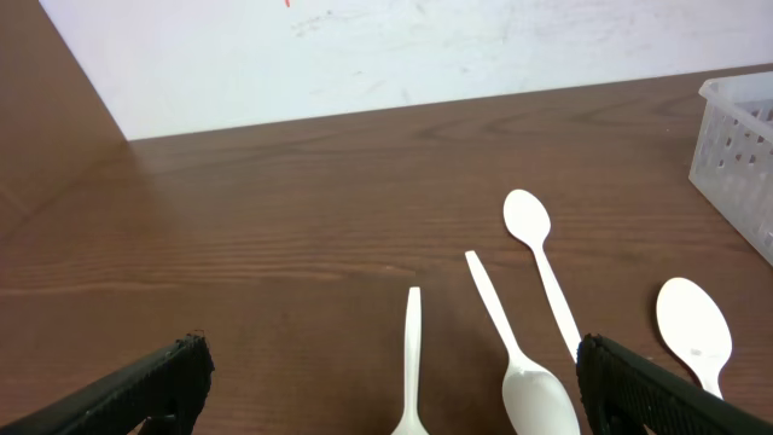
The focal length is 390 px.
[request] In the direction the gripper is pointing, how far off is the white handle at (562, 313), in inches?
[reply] 5.8 inches forward.
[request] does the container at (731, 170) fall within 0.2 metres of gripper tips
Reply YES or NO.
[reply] NO
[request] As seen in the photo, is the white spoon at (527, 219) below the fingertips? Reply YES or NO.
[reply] NO.
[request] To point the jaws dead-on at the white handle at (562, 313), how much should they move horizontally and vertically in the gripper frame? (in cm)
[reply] Move 12.2 centimetres right and 10.9 centimetres down.
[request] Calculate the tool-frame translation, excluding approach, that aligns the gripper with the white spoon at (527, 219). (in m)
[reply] It's 0.123 metres right and 0.082 metres down in the gripper's frame.
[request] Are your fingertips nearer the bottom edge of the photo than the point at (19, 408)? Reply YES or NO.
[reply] NO.
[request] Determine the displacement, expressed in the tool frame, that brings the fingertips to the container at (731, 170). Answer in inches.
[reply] In the gripper's frame, the offset from the fingertips to the container at (731, 170) is 10.5 inches right, 1.1 inches down and 8.6 inches forward.
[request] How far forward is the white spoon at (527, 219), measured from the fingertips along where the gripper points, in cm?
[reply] The white spoon at (527, 219): 24.2 centimetres.
